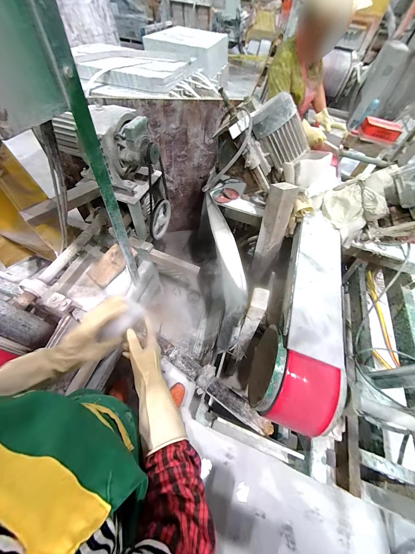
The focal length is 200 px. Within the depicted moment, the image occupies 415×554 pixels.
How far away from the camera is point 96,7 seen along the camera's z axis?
1508 mm

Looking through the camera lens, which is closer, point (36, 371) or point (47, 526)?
point (47, 526)

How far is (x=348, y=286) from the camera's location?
157.4 centimetres

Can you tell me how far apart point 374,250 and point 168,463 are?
106.7 cm

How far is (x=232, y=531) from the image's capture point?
94.5 cm

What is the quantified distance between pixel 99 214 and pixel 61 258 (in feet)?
0.87

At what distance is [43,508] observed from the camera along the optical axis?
0.529 ft

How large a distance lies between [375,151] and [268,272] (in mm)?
1506

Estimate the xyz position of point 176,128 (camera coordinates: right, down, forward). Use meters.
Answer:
(-0.160, -0.761, 1.005)

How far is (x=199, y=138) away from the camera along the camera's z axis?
1081 mm

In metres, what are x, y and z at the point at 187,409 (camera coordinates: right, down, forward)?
(-0.114, 0.718, 1.148)

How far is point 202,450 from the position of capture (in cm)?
105.2

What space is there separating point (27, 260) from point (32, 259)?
3.0cm

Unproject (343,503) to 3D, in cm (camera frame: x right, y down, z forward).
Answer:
(61.7, 102.3, 99.3)

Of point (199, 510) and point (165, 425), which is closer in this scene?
point (199, 510)

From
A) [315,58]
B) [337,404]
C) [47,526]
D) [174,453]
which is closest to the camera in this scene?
[47,526]

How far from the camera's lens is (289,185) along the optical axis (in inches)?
30.93

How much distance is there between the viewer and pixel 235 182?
1076 mm

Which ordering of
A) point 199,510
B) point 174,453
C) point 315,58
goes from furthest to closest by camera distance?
point 315,58
point 174,453
point 199,510

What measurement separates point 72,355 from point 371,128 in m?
2.27

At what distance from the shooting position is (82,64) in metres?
1.23

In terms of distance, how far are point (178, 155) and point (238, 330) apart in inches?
39.64

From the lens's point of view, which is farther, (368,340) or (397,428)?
(368,340)
